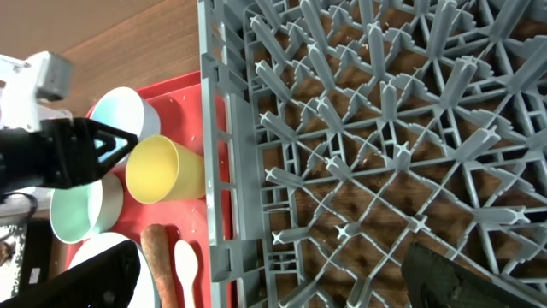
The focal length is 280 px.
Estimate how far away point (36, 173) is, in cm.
24.8
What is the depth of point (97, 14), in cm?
56.3
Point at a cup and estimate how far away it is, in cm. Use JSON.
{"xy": [166, 168], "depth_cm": 34.2}
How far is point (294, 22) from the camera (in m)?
0.36
